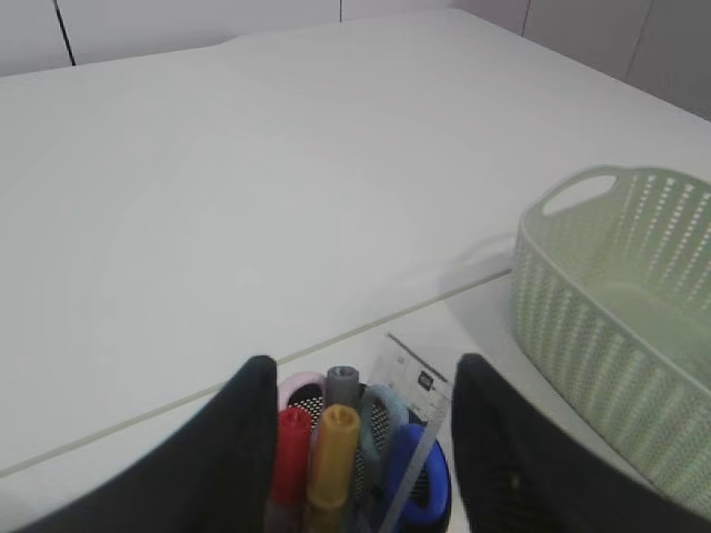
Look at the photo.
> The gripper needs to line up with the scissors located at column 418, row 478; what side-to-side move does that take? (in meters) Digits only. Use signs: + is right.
0.018
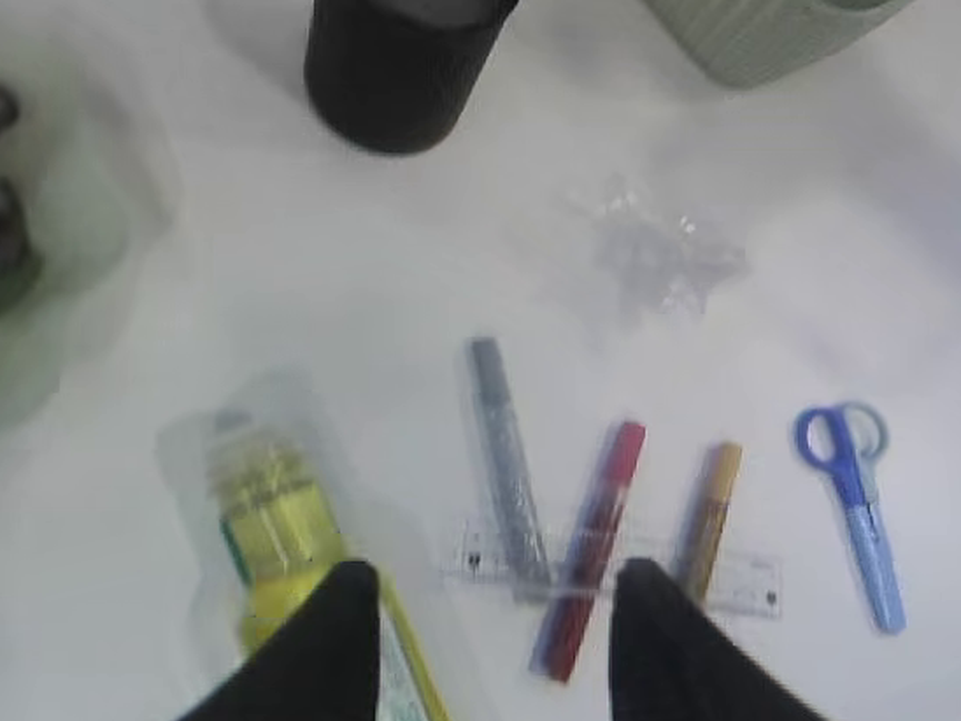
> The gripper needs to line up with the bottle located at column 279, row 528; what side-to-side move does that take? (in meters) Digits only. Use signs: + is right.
-0.079
